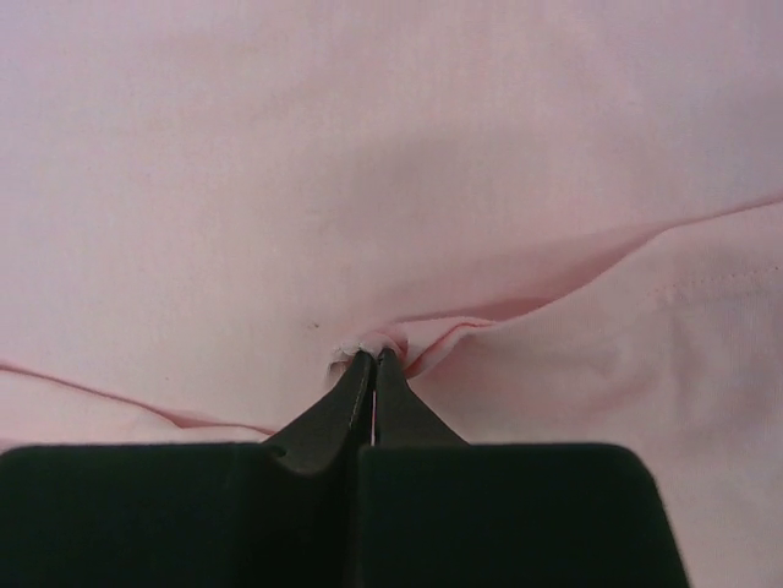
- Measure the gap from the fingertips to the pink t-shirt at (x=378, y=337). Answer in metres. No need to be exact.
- 0.02 m away.
